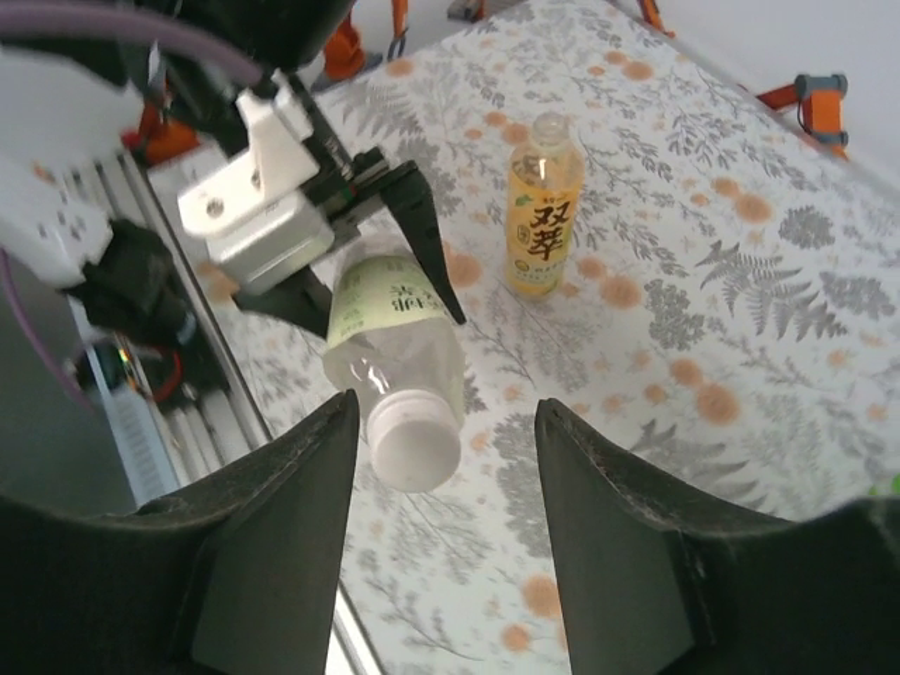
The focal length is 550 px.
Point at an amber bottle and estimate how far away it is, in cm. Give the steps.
Position in the image: (546, 211)
Endpoints: (507, 202), (576, 207)
Span in pixels = sqrt((576 - 507)^2 + (207 - 202)^2) = 69 px
True span ≈ 5.8 cm
Depth = focal length * true span / span in pixels = 550 * 5.8 / 69 = 46.2 cm
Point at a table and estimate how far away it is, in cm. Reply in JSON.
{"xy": [731, 281], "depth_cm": 58.1}
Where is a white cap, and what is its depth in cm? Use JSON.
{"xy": [412, 436], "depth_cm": 17.7}
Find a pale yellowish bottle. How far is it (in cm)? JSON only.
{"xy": [387, 317], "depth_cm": 21.7}
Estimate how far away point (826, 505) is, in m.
0.469
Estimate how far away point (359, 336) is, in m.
0.210
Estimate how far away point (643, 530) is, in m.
0.065
